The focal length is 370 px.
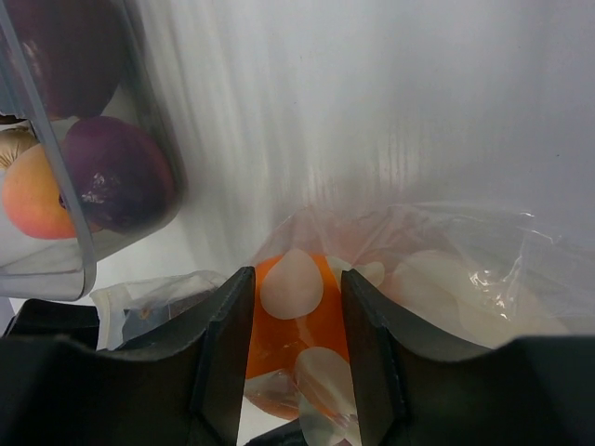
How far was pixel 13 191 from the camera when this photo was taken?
25.2cm

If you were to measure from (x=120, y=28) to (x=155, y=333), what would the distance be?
22.8 cm

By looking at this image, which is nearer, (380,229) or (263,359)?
(263,359)

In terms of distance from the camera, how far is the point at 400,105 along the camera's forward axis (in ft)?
0.512

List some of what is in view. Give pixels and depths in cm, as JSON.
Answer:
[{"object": "orange", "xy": [311, 321], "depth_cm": 14.9}]

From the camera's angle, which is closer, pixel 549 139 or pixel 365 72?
pixel 549 139

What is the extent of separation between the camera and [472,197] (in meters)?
0.150

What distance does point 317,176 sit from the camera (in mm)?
192

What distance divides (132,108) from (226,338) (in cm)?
23.0

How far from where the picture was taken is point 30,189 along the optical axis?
249 mm

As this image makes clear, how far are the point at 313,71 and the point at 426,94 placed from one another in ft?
0.184

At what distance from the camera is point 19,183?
0.821ft

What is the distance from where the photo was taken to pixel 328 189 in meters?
0.190

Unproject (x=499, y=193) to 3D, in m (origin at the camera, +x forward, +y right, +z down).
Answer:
(0.144, 0.079, -0.013)

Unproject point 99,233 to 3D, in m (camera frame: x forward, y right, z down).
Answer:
(0.191, -0.107, 0.004)

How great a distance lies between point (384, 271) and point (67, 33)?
210 millimetres

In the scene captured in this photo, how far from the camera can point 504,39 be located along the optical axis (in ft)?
0.421

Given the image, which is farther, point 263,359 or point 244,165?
point 244,165
